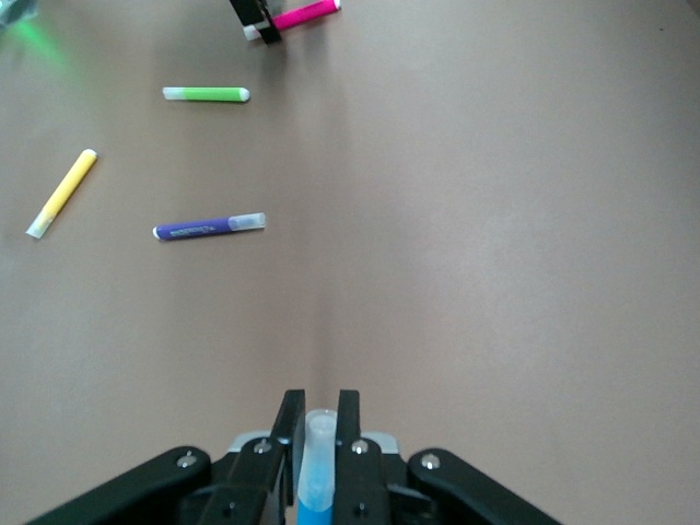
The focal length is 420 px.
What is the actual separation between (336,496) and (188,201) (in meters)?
0.444

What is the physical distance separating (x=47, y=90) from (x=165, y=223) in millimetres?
404

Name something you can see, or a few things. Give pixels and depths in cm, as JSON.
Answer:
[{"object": "blue marker", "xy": [318, 448], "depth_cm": 15.2}]

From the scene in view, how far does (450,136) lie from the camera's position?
0.412 metres

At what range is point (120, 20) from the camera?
685mm

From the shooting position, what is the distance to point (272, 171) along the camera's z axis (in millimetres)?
460

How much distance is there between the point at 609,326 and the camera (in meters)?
0.307

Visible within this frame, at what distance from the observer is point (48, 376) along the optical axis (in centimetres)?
43.8

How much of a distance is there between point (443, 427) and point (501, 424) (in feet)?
0.135

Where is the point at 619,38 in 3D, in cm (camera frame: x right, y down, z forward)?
(25.4, -21.5, 39.9)

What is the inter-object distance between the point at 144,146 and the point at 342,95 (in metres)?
0.267

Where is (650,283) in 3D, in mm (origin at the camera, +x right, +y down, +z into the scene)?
(220, 15, 310)

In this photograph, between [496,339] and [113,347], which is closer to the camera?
[496,339]

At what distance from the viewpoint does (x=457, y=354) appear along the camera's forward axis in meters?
0.330

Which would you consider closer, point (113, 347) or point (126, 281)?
point (113, 347)

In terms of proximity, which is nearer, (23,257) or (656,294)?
(656,294)

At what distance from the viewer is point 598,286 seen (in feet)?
1.048

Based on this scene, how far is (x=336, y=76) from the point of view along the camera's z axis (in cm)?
48.9
